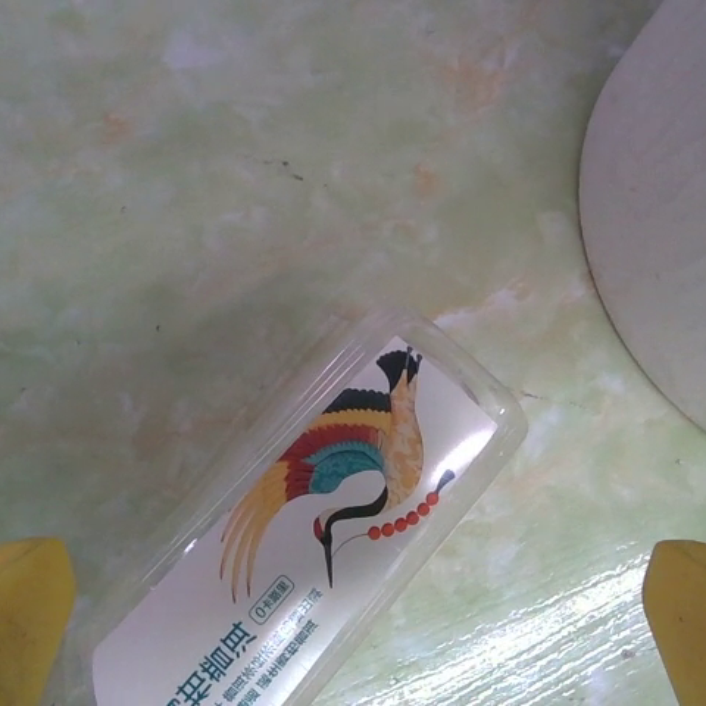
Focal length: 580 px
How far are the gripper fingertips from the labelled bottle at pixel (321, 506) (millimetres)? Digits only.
51

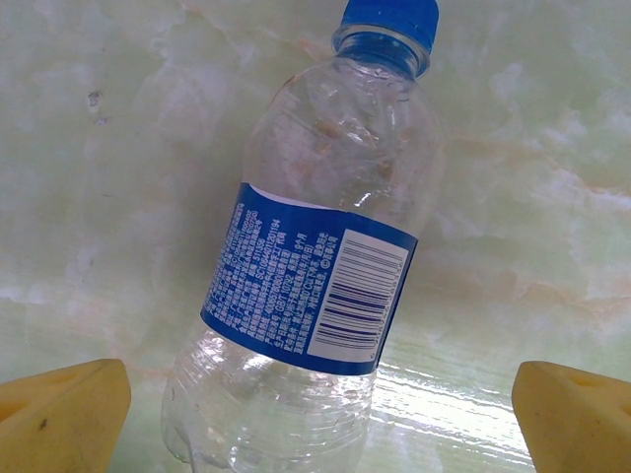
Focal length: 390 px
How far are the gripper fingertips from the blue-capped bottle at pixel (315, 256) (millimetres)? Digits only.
25

